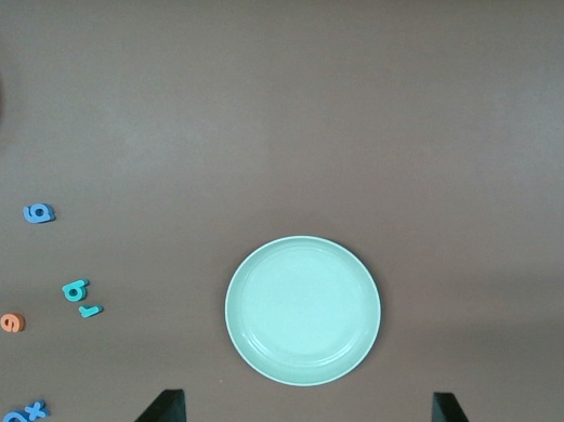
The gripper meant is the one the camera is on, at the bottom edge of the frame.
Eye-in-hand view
The plate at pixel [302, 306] lies ahead of the gripper tips, along the gripper axis, by thirty-nine centimetres.
The plate lies to the gripper's left.
